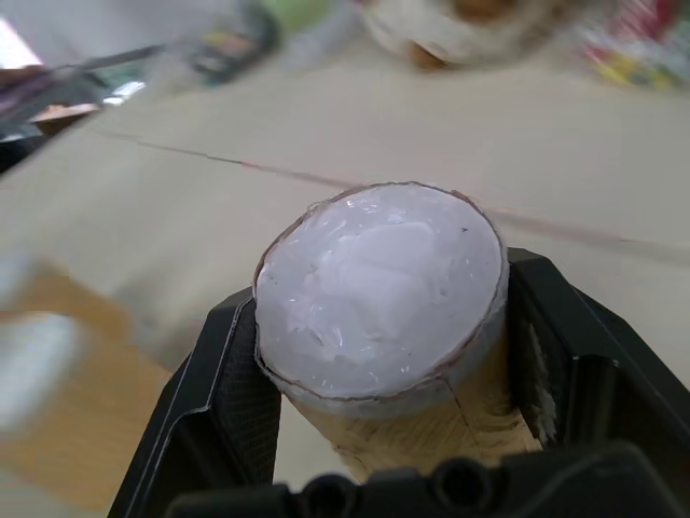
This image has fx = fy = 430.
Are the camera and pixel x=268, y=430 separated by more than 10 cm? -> nope
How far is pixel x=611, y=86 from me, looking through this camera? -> approximately 28.5 cm
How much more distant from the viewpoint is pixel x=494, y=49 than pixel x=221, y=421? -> approximately 25.4 cm
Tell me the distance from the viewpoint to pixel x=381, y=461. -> approximately 7.9 cm
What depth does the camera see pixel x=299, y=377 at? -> approximately 7.0 cm
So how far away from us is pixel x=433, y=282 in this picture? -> approximately 7.2 cm
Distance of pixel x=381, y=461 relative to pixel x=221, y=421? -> approximately 3.4 cm
